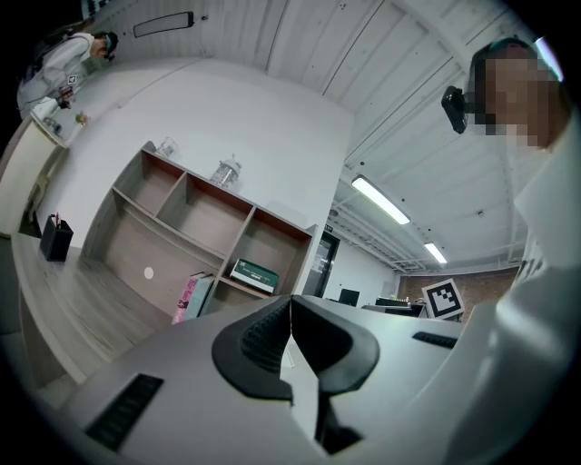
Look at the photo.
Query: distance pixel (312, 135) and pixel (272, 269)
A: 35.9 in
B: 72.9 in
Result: A: 35.9 in
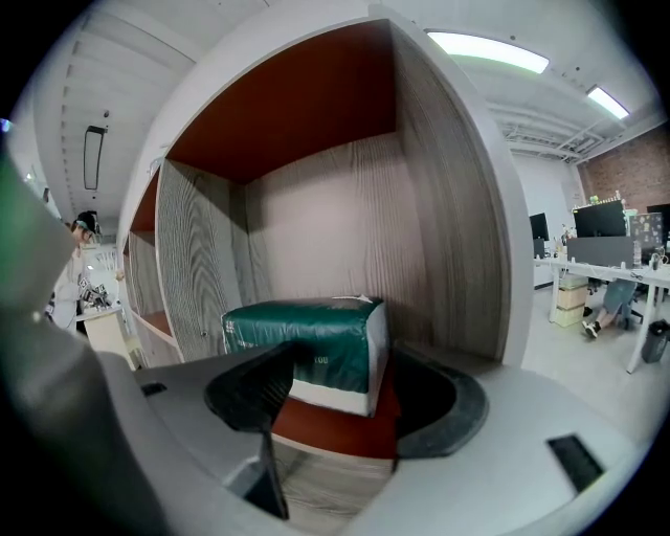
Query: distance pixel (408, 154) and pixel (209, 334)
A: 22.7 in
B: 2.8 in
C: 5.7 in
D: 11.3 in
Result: D: 11.3 in
